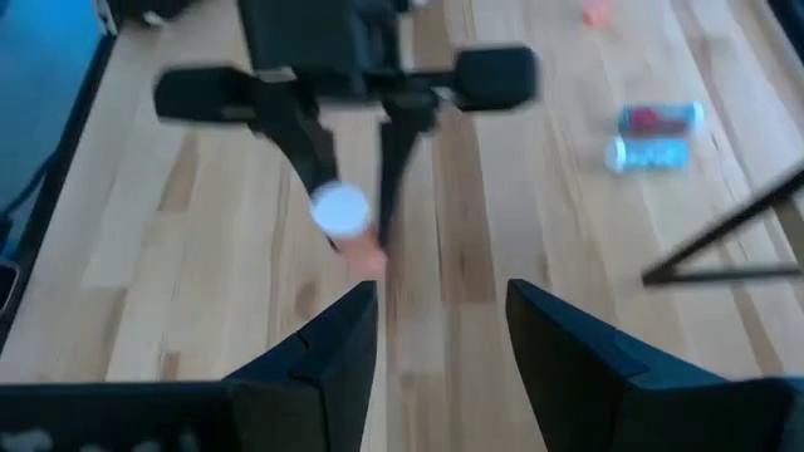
Input: Looking from the camera, on which side of the white cap at column 339, row 209 would you find the bottle at column 655, row 152, left or right?
Output: right
Input: If I poke the right side of the white cap at column 339, row 209, as seen in the image, does it move closer to the bottle at column 655, row 152?
Output: no
Input: Would the white cap at column 339, row 209 need a longer hook than the bottle at column 655, row 152 to pull it in to the camera?
Output: no
